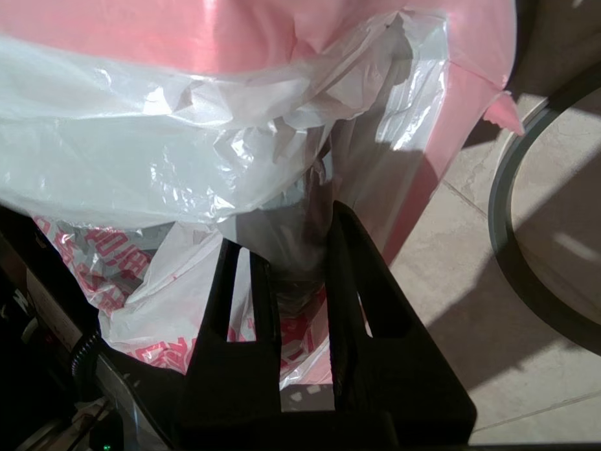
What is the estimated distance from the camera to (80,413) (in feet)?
1.569

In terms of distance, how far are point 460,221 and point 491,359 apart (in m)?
0.163

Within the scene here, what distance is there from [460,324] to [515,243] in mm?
117

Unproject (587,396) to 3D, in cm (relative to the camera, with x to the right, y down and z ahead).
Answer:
(26.7, 16.0, 41.7)

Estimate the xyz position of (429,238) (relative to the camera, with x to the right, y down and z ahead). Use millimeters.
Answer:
(127, 13, 434)

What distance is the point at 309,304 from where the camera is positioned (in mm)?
129

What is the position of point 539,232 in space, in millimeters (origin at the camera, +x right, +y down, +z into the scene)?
(202, 6, 376)

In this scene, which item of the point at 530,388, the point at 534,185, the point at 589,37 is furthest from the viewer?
the point at 530,388

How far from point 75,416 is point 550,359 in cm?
51.8

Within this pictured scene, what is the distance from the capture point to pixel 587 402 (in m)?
0.420

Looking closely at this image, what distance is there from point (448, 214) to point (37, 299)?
16.97 inches

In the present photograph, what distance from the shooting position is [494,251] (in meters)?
0.395

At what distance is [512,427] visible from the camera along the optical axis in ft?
1.586

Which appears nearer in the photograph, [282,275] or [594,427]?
[282,275]

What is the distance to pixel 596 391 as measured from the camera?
408 millimetres

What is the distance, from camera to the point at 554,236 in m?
0.370

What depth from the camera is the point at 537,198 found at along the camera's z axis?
364 millimetres

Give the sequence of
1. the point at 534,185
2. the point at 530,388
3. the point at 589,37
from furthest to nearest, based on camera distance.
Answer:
the point at 530,388, the point at 534,185, the point at 589,37

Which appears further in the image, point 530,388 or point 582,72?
point 530,388

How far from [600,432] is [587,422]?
1.3 centimetres

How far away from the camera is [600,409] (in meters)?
0.415

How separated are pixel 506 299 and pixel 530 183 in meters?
0.121
